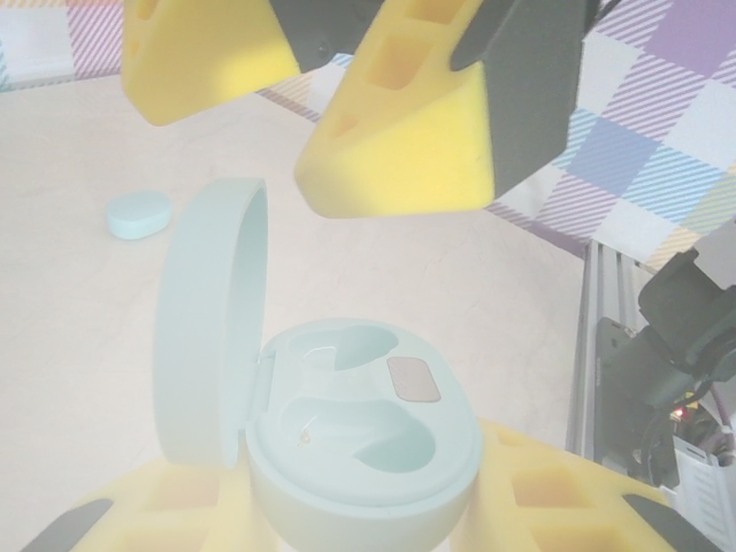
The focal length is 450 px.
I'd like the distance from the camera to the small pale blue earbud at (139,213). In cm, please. 39.9
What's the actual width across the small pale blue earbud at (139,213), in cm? 5.6
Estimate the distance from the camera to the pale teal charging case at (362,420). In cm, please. 7.8
